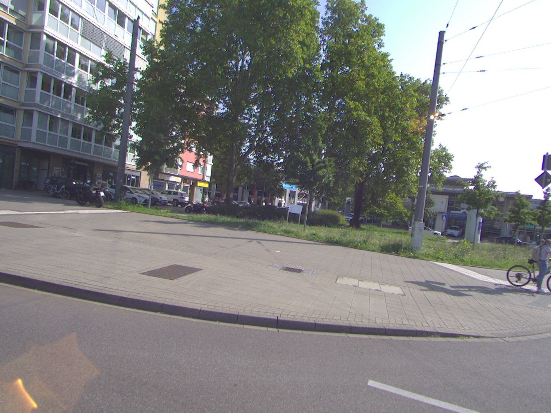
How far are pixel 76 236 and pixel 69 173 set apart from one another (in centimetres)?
2529

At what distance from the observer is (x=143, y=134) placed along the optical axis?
773 inches

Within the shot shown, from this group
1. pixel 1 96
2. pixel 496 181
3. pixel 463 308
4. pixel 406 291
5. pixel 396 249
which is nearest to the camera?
pixel 463 308

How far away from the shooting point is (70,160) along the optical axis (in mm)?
30368

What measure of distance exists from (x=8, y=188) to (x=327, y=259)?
84.8 feet

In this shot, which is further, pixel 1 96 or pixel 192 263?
pixel 1 96

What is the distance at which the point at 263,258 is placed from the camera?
9771mm

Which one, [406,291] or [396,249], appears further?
[396,249]

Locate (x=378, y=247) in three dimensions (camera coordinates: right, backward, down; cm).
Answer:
(444, -1440, 171)

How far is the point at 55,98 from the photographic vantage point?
26.9 meters

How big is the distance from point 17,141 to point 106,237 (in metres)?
21.5

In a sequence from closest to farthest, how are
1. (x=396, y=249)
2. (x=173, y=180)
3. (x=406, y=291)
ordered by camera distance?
(x=406, y=291)
(x=396, y=249)
(x=173, y=180)

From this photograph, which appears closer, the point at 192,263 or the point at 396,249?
the point at 192,263

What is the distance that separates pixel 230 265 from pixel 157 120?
45.6 ft

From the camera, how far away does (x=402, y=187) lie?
31.6 meters

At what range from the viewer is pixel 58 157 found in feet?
95.6

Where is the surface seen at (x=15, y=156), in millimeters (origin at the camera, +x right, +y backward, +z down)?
(-19075, -25864, -3484)

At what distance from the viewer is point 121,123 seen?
24.5 metres

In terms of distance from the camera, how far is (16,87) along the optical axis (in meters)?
25.5

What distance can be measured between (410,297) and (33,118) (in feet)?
93.7

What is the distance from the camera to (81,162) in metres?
31.5

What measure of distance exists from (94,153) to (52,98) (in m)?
5.53

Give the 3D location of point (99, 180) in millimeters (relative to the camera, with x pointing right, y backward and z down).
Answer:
(-16849, -33398, -2335)
